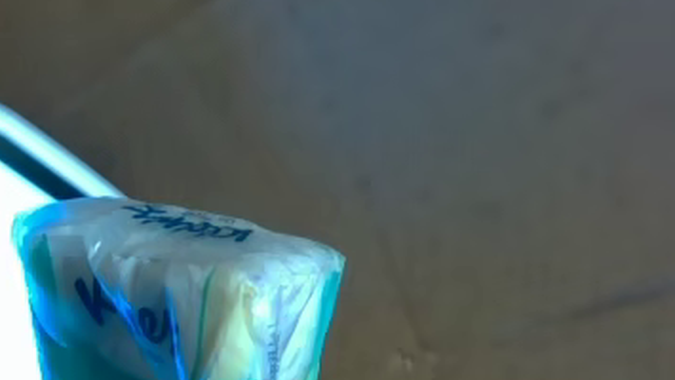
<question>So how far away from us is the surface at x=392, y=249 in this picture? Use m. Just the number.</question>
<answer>0.213</answer>
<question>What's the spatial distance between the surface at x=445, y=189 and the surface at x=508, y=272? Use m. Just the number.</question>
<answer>0.035</answer>
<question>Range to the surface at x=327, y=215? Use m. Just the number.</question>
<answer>0.212</answer>
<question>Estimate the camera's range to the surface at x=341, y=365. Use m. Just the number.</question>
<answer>0.238</answer>
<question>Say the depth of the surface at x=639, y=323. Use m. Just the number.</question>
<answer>0.203</answer>
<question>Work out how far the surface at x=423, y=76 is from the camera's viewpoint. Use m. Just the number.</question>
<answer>0.187</answer>
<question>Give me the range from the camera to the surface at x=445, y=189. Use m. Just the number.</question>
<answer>0.200</answer>
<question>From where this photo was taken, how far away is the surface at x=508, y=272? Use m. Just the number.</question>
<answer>0.208</answer>
